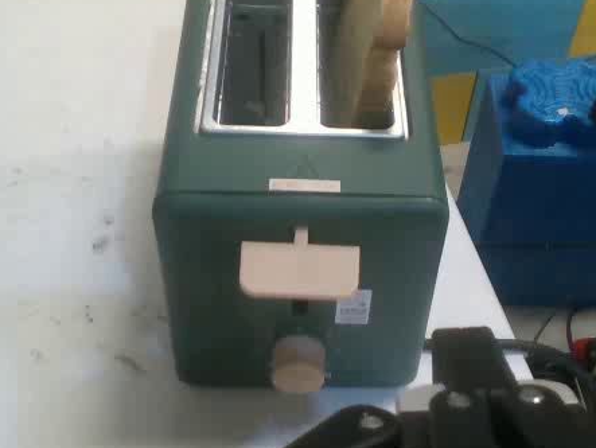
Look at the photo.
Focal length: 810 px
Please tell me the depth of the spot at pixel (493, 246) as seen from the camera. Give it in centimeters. 104.6 centimeters
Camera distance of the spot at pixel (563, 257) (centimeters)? 105.9 centimeters
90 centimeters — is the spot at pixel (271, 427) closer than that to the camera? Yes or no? yes
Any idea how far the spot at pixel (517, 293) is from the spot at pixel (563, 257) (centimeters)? 9.1 centimeters
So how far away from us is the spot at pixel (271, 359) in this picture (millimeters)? 414 millimeters
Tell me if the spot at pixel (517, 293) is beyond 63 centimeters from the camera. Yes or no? yes
